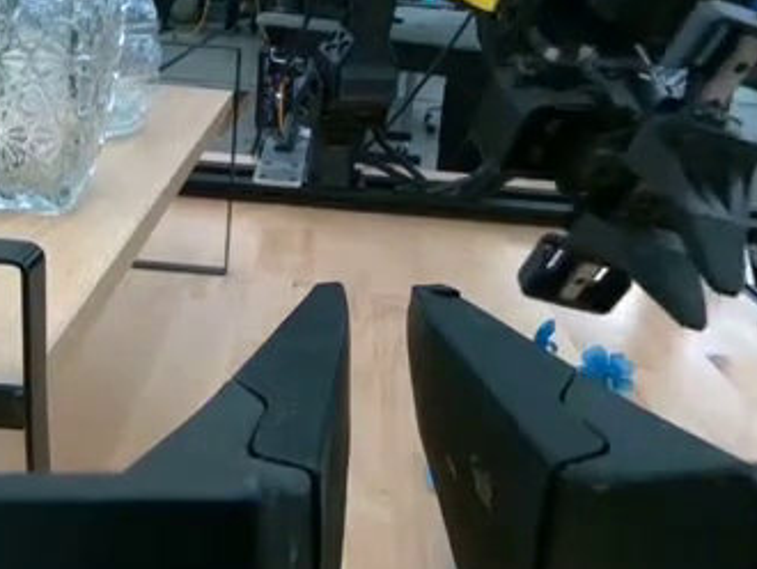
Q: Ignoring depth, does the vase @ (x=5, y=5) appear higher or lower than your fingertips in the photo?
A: higher
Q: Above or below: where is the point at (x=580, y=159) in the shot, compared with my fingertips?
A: above
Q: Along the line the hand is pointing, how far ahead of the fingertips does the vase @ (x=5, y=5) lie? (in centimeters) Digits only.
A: 15.2
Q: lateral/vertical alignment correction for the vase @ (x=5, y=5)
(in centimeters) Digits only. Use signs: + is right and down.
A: [-10.9, -2.4]
